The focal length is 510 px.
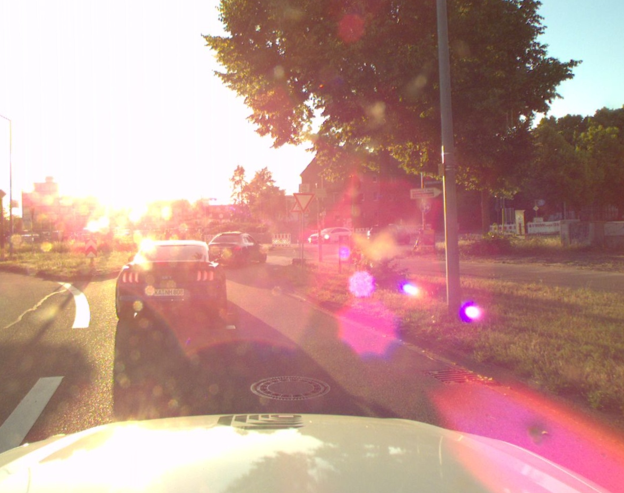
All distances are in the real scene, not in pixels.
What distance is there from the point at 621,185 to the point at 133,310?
80421 mm

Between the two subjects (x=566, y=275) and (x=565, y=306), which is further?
(x=566, y=275)

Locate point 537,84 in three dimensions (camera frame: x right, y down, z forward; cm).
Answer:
(438, -318, 1064)

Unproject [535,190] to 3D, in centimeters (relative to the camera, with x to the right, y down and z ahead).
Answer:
(2319, -603, 5776)

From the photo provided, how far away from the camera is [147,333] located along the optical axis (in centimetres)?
765

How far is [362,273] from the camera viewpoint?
45.8 ft

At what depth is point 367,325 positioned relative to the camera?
8316 millimetres

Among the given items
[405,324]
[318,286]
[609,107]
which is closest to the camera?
[405,324]

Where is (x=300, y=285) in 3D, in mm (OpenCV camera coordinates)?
(-399, 962, 13193)

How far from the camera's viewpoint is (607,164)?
7166 cm

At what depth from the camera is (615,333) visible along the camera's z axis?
6786 mm

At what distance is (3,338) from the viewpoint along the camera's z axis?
7221 mm

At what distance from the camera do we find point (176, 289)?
799 cm

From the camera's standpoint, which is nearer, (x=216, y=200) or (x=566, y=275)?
(x=566, y=275)

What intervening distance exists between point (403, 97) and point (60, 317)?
8.74m

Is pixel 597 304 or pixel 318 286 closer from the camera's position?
pixel 597 304

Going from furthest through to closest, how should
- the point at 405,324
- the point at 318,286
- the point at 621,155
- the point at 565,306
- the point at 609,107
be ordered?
the point at 609,107 > the point at 621,155 > the point at 318,286 > the point at 565,306 > the point at 405,324

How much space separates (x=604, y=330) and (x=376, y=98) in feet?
17.6

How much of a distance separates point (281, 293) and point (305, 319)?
12.3 ft

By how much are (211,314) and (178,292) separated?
783mm

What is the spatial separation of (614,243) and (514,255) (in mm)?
3836

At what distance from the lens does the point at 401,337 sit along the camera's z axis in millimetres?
7496

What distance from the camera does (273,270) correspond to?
63.3ft
